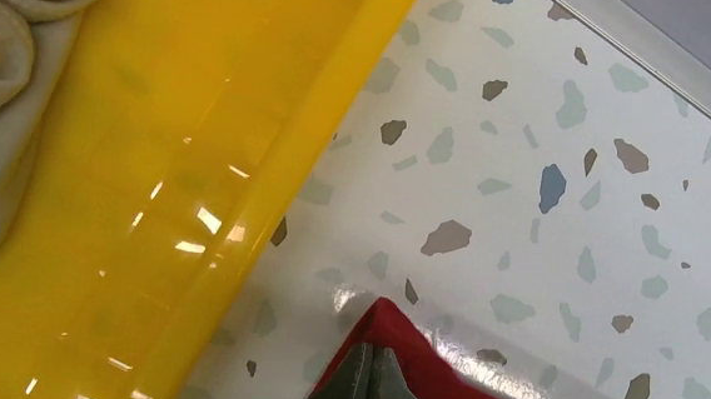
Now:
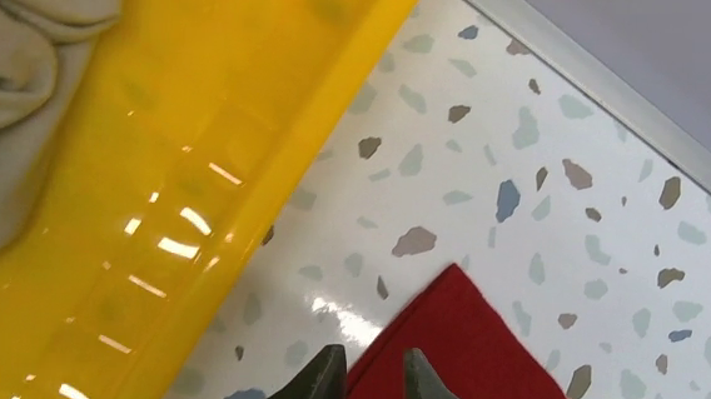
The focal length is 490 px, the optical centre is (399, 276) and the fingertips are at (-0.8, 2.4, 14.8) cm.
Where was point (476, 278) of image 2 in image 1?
[517, 278]
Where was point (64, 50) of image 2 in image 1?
[41, 29]
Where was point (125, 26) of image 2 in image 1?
[113, 0]
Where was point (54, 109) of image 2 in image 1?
[33, 98]
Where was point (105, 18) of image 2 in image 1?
out of view
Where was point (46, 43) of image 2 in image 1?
[18, 20]
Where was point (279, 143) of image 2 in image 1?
[286, 130]
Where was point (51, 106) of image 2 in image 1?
[29, 95]
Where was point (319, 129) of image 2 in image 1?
[328, 114]
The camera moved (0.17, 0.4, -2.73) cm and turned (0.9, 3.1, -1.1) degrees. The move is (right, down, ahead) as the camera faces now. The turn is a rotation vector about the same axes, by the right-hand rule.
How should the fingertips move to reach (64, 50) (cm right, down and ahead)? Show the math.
Same point in image 1: (41, 29)
Lens distortion: small
Without the rotation = (41, 29) rotated by (-0.9, -3.1, 1.1) degrees = (7, 21)
Disparity in x = 7 − 64 = -57 px
Pixels from centre = 7 − 399 = -392 px
Depth = (focal length × move right − pixels from centre × move ahead) ÷ disparity = (490 × 0.17 − (-392) × (-2.73)) ÷ (-57) = (83.3 − 1070.16) ÷ (-57) = -986.86 ÷ (-57) = 17.3 cm
Right of the camera ≈ -12.0 cm
Down from the camera ≈ -8.1 cm
Offset = (right, down, depth) − fingertips = (-12.0, -8.1, 17.3) − (-0.8, 2.4, 14.8) = (-11.2, -10.5, 2.5) cm
Is that point where the fingertips would close? no
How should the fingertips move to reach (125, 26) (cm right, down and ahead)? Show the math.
Same point in image 1: (113, 0)
Lens distortion: small
Without the rotation = (113, 0) rotated by (-0.9, -3.1, 1.1) degrees = (85, -5)
Disparity in x = 85 − 125 = -40 px
Pixels from centre = 85 − 399 = -314 px
Depth = (focal length × move right − pixels from centre × move ahead) ÷ disparity = (490 × 0.17 − (-314) × (-2.73)) ÷ (-40) = (83.3 − 857.22) ÷ (-40) = -773.92 ÷ (-40) = 19.3 cm
Right of the camera ≈ -10.9 cm
Down from the camera ≈ -10.0 cm
Offset = (right, down, depth) − fingertips = (-10.9, -10.0, 19.3) − (-0.8, 2.4, 14.8) = (-10.1, -12.4, 4.5) cm
Is that point where the fingertips would close? no
